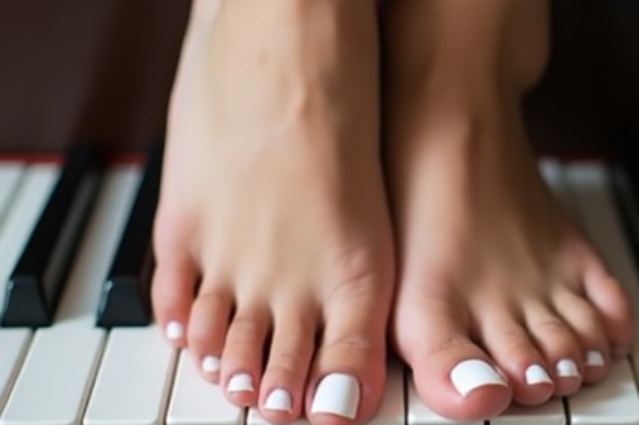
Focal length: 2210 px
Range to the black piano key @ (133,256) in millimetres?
727

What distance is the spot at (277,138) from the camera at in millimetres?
714

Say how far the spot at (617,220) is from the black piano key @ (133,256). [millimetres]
172

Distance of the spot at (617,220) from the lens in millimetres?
778

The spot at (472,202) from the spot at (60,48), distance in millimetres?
180

